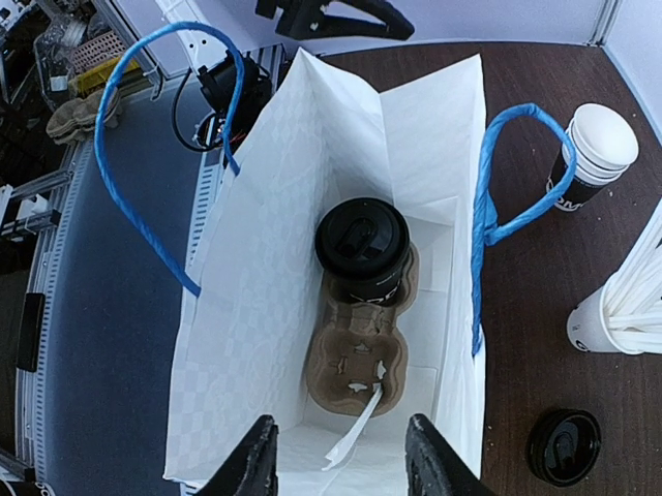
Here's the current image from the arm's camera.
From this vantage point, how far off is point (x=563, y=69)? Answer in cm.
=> About 51.4 cm from the camera.
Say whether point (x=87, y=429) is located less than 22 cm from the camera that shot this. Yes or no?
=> no
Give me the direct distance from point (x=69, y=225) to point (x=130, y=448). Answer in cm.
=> It comes to 45.9 cm.
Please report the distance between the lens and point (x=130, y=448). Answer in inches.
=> Maybe 15.8 in.
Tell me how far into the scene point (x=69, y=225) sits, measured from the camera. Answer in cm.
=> That's 58.1 cm.
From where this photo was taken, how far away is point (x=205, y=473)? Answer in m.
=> Maybe 0.153 m.
